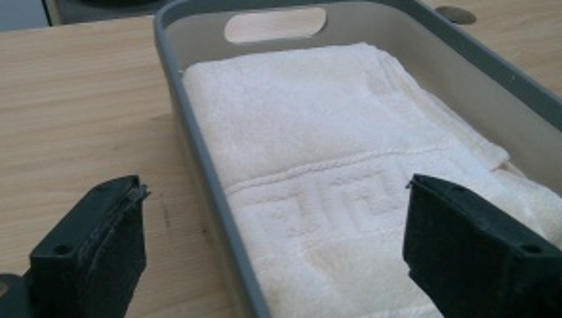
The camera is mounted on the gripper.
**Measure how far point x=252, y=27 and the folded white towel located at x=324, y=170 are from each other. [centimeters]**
15.9 cm.

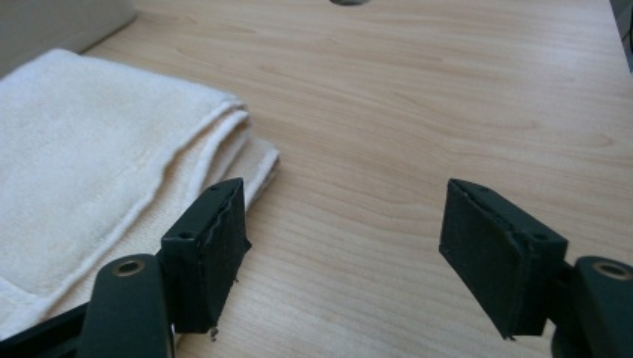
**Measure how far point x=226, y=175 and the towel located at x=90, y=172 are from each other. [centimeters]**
6.2 cm.

